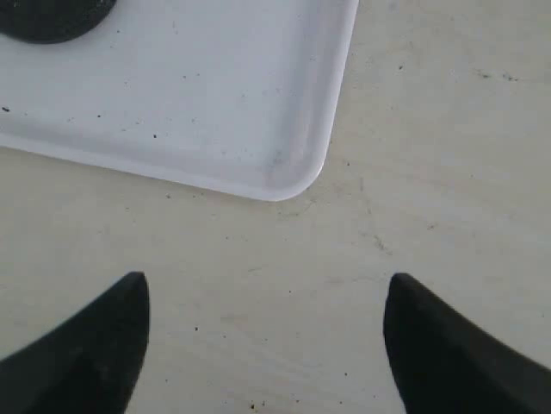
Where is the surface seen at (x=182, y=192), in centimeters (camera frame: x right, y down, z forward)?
(-5.4, 0.2, 25.2)

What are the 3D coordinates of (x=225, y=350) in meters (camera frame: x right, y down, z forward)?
(-0.028, 0.095, 0.251)

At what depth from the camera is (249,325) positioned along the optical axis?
251 millimetres

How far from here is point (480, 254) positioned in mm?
254

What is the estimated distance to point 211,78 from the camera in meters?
0.25

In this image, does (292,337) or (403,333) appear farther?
(292,337)

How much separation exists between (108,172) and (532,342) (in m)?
0.27

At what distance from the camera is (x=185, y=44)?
9.92 inches

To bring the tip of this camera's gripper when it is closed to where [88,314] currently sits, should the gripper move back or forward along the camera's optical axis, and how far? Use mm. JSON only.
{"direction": "back", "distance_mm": 28}

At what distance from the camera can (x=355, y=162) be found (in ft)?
0.83

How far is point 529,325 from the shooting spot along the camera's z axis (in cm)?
25.4

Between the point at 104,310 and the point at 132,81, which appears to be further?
the point at 132,81

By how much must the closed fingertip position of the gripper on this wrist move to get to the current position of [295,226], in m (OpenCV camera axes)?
(0.013, -0.010, 0.132)

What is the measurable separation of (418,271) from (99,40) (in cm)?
23.2

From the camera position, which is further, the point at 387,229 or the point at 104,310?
the point at 387,229

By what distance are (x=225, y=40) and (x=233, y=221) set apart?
10.7cm

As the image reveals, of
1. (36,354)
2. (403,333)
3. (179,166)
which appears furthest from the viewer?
(179,166)

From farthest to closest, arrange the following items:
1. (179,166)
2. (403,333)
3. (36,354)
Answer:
(179,166) > (403,333) > (36,354)

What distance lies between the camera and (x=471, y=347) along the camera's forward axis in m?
0.08

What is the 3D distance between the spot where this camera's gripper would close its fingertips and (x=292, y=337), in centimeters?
14.3

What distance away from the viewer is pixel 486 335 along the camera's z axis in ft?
0.28

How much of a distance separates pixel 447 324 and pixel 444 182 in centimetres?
18.1

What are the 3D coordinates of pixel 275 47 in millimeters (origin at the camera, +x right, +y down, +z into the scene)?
(1, -84, 253)

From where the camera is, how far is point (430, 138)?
25.4cm

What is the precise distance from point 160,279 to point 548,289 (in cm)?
23.0

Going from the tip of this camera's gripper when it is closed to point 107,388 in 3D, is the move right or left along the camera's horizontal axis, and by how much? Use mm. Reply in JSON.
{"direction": "left", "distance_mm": 34}

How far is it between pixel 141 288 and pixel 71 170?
171mm
